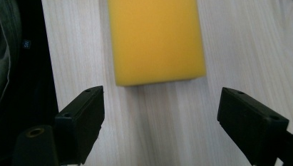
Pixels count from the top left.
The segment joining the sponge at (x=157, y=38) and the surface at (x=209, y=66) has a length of 6.5 centimeters.
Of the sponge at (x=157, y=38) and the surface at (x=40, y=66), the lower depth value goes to the sponge at (x=157, y=38).
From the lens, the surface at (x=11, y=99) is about 23.1 centimeters away.
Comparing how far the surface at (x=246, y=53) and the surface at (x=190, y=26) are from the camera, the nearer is the surface at (x=190, y=26).
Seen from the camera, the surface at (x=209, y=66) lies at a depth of 15.0 centimeters.
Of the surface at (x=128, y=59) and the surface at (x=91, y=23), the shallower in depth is the surface at (x=128, y=59).
